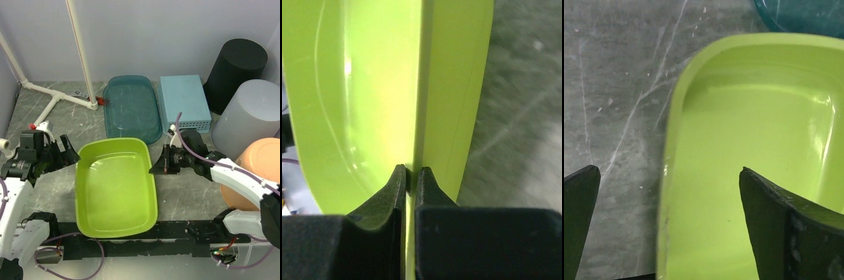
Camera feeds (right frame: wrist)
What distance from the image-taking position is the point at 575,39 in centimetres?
22.3

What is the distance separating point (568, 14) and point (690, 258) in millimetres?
307

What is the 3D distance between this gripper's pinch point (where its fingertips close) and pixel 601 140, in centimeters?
13.6

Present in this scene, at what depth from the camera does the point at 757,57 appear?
25.7 centimetres

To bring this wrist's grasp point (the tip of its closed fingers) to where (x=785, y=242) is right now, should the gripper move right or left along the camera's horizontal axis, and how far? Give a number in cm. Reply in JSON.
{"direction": "right", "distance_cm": 4.9}

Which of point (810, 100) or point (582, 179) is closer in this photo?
point (582, 179)

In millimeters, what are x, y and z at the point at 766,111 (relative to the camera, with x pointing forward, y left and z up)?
(323, -77, 36)

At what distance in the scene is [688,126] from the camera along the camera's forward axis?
0.935 feet

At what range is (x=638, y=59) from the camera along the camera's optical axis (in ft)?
0.835

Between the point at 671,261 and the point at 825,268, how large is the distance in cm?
28.3

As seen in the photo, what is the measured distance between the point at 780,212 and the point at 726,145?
21.9cm

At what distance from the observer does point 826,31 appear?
371 millimetres

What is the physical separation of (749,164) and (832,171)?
0.124m

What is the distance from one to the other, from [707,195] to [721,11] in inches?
8.51

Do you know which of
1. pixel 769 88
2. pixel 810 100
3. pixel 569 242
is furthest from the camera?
pixel 810 100

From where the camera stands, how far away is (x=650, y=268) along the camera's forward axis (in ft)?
1.020

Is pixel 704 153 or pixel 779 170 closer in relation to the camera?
pixel 704 153

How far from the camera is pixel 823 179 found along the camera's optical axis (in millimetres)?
371

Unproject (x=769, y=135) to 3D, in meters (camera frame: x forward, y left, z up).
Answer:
(0.333, -0.083, 0.006)

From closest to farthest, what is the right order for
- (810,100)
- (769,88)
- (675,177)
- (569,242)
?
(569,242) < (675,177) < (769,88) < (810,100)

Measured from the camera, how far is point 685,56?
278mm

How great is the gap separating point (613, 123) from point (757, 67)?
0.167 meters

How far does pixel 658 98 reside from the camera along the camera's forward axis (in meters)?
0.272

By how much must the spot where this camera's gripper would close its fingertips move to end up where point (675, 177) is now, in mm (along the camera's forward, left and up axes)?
(142, 12, -25)

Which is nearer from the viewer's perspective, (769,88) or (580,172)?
(580,172)

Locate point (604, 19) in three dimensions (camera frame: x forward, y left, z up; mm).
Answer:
(232, 95, 115)

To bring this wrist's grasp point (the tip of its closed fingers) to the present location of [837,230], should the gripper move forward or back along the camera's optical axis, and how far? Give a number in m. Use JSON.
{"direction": "back", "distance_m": 0.083}
